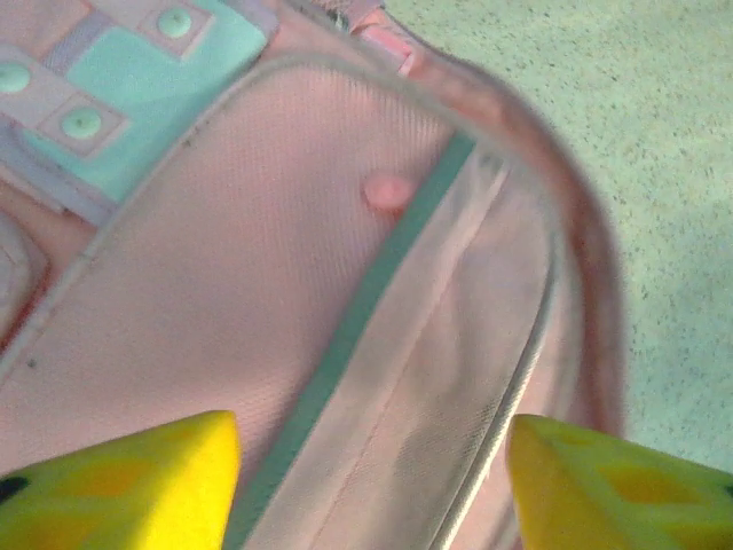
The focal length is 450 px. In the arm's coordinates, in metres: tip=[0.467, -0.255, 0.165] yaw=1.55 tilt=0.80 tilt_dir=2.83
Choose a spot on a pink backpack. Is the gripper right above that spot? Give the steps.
Pink backpack: pixel (281, 214)
Spot straight below the gripper: (316, 423)
Gap right in the image ≈ -0.018 m
Gap up in the image ≈ 0.079 m
Image right, in the arm's axes = (cos(yaw), sin(yaw)) = (cos(1.55), sin(1.55)) = (0.021, 1.000)
Image up, in the arm's axes = (-sin(yaw), cos(yaw)) = (-1.000, 0.021)
Move = gap right · image right + gap up · image up = -0.018 · (0.021, 1.000) + 0.079 · (-1.000, 0.021) = (-0.079, -0.016) m
Goal = tip + move = (0.467, -0.255) + (-0.079, -0.016) = (0.388, -0.271) m
Distance to move = √((-0.079)² + (-0.016)²) = 0.081 m
Lined up (within 0.02 m)? 0.081 ≥ 0.02, so no
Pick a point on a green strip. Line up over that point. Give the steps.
Green strip: pixel (253, 503)
Spot straight below the gripper: (316, 423)
Gap right in the image ≈ -0.020 m
Gap up in the image ≈ -0.026 m
Image right, in the arm's axes = (cos(yaw), sin(yaw)) = (cos(1.55), sin(1.55)) = (0.021, 1.000)
Image up, in the arm's axes = (-sin(yaw), cos(yaw)) = (-1.000, 0.021)
Move = gap right · image right + gap up · image up = -0.020 · (0.021, 1.000) + (-0.026) · (-1.000, 0.021) = (0.026, -0.021) m
Goal = tip + move = (0.467, -0.255) + (0.026, -0.021) = (0.493, -0.276) m
Distance to move = √(0.026² + (-0.021)²) = 0.033 m
Lined up already (within 0.02 m)? 0.033 ≥ 0.02, so no
